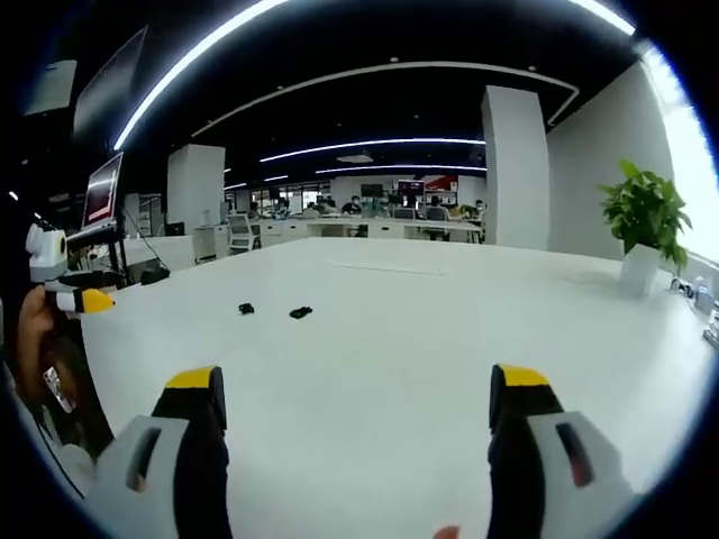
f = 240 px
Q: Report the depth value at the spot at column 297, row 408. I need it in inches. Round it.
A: About 7 in from the camera.
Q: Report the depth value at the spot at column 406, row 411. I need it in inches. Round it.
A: About 6 in from the camera.
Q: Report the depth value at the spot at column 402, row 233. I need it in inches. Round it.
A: About 103 in from the camera.
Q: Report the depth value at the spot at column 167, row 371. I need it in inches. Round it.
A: About 7 in from the camera.
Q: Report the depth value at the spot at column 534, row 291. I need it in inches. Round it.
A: About 16 in from the camera.
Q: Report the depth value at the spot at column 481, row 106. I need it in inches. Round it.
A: About 97 in from the camera.
